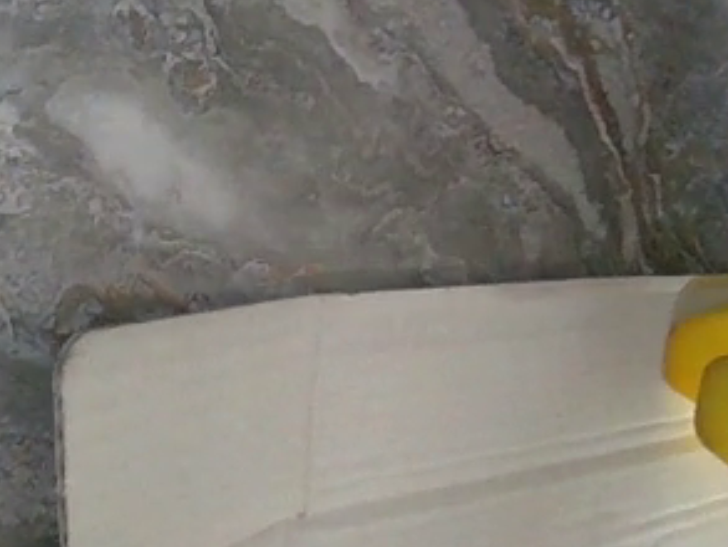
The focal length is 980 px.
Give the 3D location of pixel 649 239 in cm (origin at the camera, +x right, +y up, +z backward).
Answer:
(6.3, 0.7, -21.6)

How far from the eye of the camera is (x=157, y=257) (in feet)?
0.487

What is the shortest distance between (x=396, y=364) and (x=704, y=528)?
105 millimetres

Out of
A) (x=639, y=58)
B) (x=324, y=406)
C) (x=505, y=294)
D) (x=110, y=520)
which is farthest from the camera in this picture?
(x=639, y=58)

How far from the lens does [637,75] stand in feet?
0.691

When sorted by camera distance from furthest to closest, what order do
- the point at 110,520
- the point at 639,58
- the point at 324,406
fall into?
the point at 639,58 → the point at 324,406 → the point at 110,520

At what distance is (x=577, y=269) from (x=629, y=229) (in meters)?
0.018

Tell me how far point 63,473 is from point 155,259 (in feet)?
0.115

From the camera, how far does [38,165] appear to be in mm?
137

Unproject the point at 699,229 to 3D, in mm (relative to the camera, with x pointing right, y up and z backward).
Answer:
(77, 10, -226)

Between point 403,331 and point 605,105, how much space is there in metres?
0.072

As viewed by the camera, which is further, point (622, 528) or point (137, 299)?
point (622, 528)

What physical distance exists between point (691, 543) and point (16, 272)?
16.6 centimetres

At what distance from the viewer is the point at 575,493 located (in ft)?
0.663

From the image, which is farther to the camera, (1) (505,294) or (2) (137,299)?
(1) (505,294)

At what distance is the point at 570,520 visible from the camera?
7.95 inches

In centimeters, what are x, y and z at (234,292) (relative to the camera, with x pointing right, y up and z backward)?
(-2.1, -0.3, -15.6)

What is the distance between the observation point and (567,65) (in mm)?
198

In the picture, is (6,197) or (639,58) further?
(639,58)

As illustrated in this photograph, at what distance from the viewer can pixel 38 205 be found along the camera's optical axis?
13.8 cm

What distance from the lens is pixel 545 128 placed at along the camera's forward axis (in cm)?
19.5

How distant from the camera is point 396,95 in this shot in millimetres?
173
